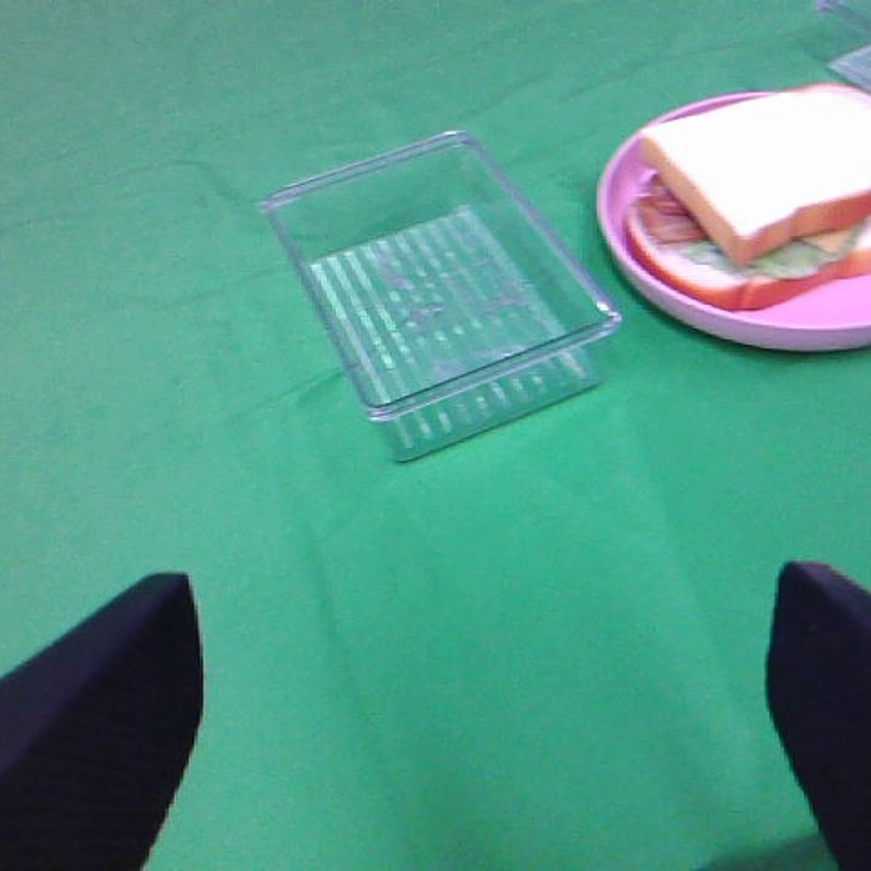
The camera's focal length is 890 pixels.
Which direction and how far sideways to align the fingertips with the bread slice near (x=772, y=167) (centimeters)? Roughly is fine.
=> right: 16cm
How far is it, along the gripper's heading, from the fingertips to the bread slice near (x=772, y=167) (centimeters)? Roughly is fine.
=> 39cm
